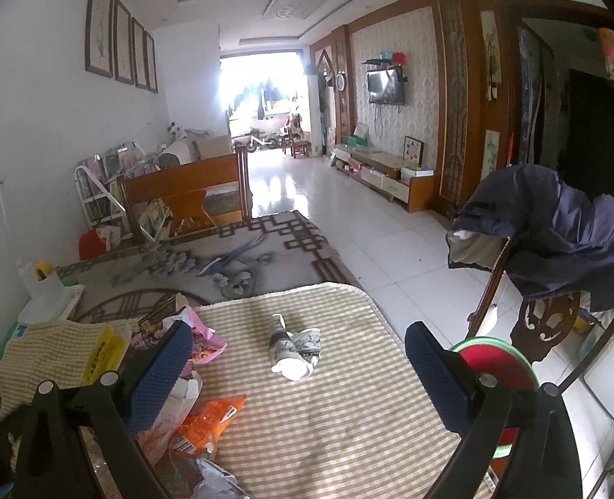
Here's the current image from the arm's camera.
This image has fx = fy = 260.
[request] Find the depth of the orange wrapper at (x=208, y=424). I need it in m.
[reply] 0.21 m.
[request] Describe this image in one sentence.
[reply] A gripper's view over a dining table with a checked cloth and snack packets, looking down a long white-tiled living room toward a bright window.
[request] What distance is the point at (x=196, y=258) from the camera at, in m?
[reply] 0.59 m.
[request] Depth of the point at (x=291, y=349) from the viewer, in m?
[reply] 0.30 m.
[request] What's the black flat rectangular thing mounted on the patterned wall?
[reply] A TV
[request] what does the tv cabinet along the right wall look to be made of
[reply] Wood
